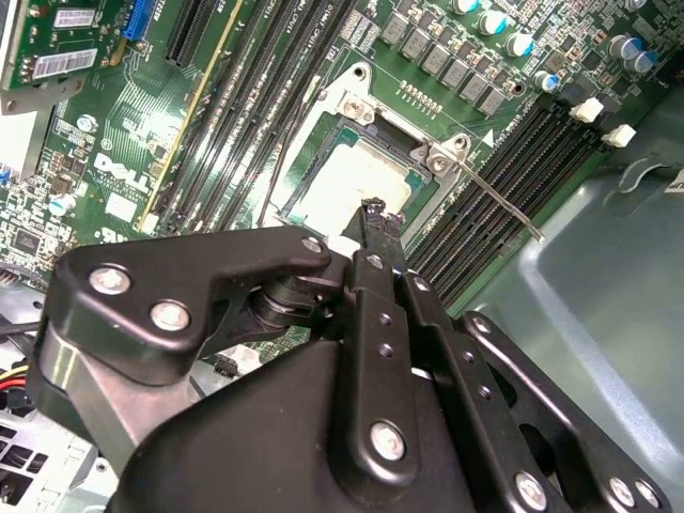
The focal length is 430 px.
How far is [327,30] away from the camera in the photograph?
6.73 inches

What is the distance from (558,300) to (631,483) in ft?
0.371

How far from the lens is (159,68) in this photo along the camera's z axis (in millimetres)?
179

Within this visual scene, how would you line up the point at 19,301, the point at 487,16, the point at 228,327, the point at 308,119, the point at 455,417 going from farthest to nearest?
the point at 19,301
the point at 308,119
the point at 487,16
the point at 228,327
the point at 455,417

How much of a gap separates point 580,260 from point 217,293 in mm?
170

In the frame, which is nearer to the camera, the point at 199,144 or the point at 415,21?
the point at 415,21

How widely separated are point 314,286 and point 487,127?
4.97 inches

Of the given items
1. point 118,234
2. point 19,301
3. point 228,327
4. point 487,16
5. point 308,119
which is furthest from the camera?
point 19,301

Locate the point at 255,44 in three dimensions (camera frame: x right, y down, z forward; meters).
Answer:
(-0.035, -0.086, 0.173)

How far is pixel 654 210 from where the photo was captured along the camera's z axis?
170 millimetres

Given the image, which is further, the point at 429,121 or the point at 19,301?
the point at 19,301

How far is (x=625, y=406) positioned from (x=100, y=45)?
0.222 meters

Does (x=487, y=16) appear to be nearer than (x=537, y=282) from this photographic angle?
Yes

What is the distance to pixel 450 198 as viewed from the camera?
0.208m

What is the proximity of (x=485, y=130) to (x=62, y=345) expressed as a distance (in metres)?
0.181

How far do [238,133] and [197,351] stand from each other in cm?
13.9

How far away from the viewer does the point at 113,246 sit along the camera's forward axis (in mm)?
78

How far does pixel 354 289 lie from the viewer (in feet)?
0.350

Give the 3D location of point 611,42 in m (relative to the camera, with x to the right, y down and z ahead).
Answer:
(0.112, -0.087, 0.173)

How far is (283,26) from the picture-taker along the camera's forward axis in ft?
0.557

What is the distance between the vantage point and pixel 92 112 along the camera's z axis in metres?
0.187

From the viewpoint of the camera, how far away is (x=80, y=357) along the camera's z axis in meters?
0.067

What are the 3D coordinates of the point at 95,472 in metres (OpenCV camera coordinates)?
(-0.112, 0.101, 0.191)
